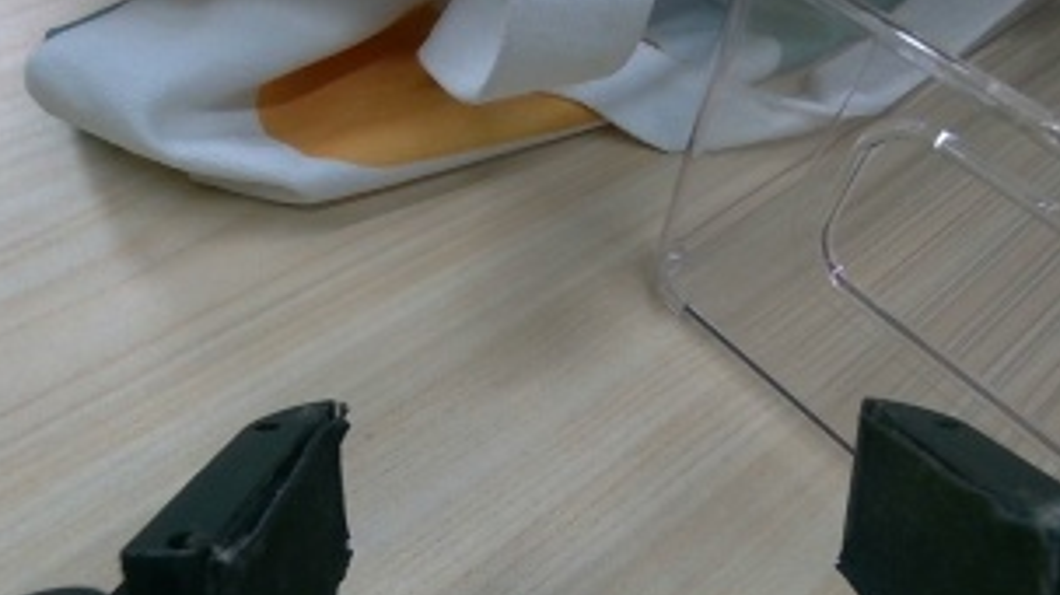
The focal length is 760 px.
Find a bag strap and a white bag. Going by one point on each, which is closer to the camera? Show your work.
Bag strap: at (540, 29), depth ≈ 14.2 cm
White bag: at (313, 85), depth ≈ 18.0 cm
Depths: 14.2 < 18.0
Closer to the camera: bag strap
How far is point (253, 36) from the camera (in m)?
0.165
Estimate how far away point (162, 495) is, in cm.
13.8
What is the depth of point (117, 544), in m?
0.132
